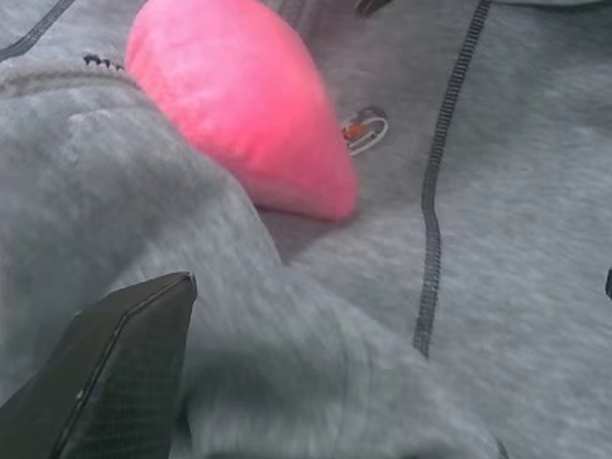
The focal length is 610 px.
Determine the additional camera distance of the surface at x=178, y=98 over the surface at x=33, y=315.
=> about 47 millimetres
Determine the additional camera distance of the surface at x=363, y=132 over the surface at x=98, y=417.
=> about 159 millimetres
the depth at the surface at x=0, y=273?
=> about 114 millimetres
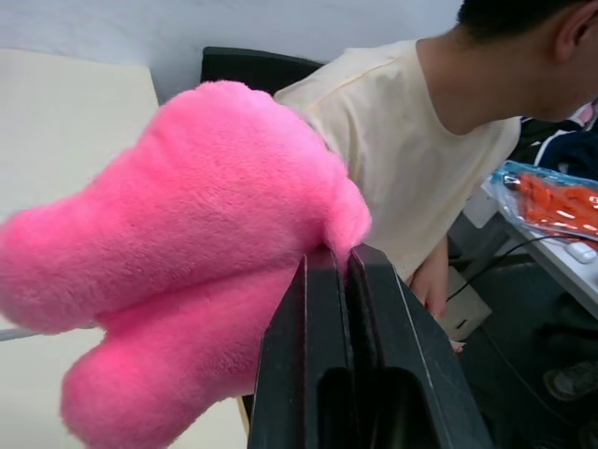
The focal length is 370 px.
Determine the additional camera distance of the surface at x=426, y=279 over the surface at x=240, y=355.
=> about 547 millimetres
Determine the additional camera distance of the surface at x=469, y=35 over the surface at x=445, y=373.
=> about 332 millimetres
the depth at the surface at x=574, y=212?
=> about 749 millimetres
